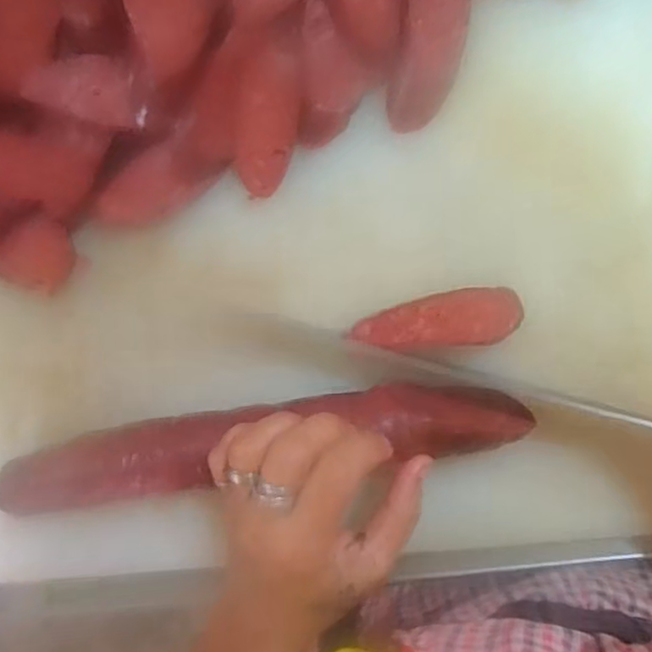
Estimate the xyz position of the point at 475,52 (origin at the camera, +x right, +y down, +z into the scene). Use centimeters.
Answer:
(8.0, -14.7, 35.5)

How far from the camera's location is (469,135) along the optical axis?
35.7cm

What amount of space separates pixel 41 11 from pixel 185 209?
11.5cm

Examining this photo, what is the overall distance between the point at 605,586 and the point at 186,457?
0.718 feet

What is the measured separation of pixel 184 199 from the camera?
368 millimetres

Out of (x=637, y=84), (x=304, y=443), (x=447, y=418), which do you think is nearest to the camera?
(x=304, y=443)

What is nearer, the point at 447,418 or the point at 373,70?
the point at 447,418

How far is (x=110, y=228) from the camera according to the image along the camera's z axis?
0.37m

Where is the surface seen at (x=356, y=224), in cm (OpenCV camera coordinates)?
(1.7, -5.5, 36.1)

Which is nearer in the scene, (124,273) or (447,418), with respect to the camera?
(447,418)

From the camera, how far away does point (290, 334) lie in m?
0.35

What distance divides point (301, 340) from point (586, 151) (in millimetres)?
181

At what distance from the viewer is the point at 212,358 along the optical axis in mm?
357

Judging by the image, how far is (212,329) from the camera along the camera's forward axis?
0.36 m

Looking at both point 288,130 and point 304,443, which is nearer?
point 304,443

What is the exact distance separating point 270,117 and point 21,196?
0.14 meters

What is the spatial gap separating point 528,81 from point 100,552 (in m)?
0.35

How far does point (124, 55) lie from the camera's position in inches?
13.44

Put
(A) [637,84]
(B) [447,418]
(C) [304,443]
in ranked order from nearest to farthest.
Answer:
(C) [304,443] → (B) [447,418] → (A) [637,84]

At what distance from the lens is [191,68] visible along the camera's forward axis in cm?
34.4

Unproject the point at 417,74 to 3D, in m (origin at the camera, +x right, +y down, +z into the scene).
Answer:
(0.050, -0.135, 0.356)

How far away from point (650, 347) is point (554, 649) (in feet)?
0.54

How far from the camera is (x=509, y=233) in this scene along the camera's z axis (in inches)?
13.82
